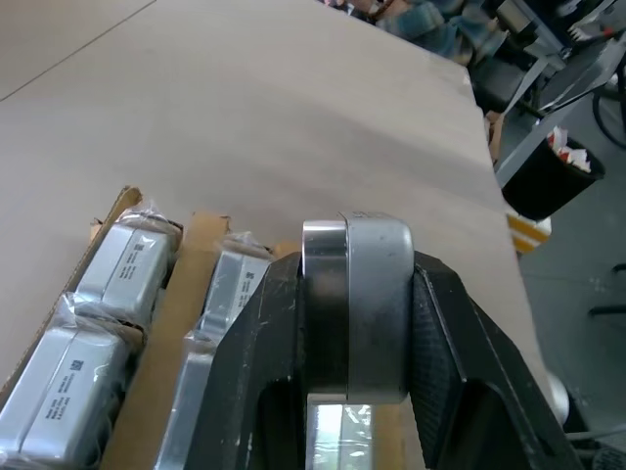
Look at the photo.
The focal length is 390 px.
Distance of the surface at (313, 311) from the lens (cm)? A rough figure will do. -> Maybe 8 cm.
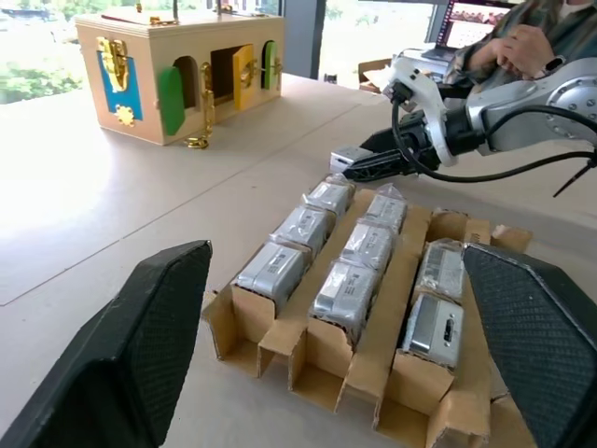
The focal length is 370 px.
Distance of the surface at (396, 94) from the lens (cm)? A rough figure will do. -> Maybe 33 cm.
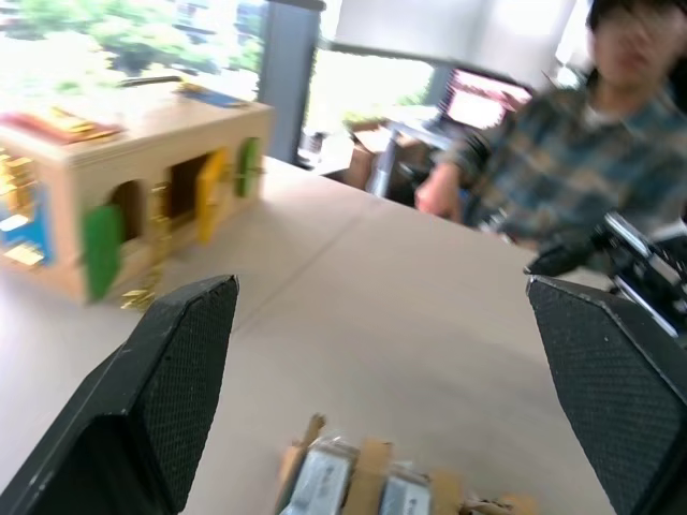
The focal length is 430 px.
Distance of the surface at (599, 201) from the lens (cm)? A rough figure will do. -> Maybe 86 cm.
